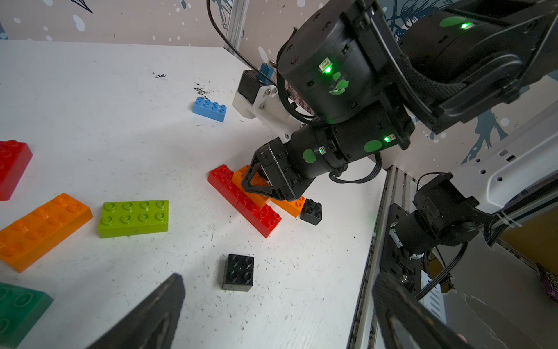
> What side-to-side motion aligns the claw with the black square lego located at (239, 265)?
Left 4.5 centimeters
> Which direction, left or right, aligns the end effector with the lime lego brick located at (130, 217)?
Left
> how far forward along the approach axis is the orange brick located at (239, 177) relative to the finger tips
About 20.2 centimeters
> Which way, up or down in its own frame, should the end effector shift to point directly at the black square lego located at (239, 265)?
Down
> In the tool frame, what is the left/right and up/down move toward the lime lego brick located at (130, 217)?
Left 16.1 centimeters / down 5.2 centimeters
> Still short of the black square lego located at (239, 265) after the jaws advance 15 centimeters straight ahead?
No
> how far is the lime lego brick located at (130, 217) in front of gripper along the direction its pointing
About 10.8 centimeters
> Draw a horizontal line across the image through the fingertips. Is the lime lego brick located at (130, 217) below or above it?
Above
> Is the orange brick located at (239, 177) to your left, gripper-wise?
Yes
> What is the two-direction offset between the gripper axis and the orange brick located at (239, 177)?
Left 5.9 centimeters / down 5.7 centimeters
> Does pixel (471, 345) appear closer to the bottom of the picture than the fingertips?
Yes
